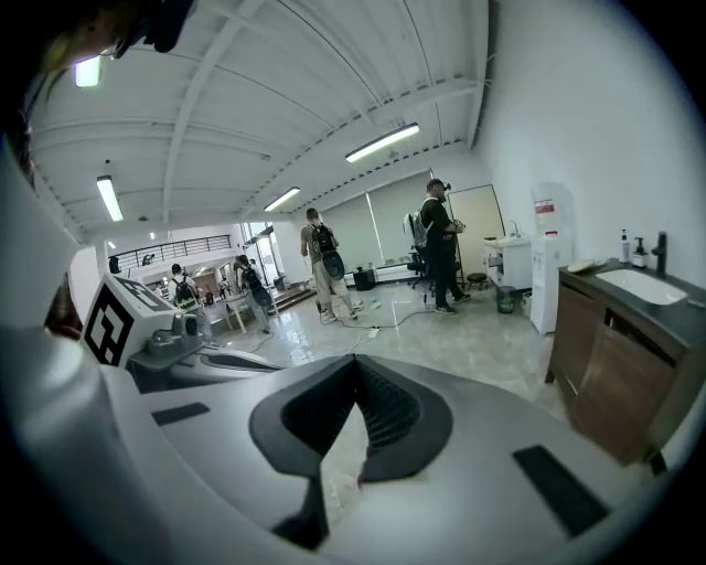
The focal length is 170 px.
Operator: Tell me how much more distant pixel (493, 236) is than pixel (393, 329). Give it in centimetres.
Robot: 50cm
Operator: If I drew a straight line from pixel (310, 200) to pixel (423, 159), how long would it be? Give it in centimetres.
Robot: 347cm
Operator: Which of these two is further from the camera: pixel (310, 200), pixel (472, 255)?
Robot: pixel (310, 200)
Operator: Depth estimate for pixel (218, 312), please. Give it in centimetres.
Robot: 389cm
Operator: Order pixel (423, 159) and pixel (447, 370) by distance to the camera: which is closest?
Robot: pixel (447, 370)
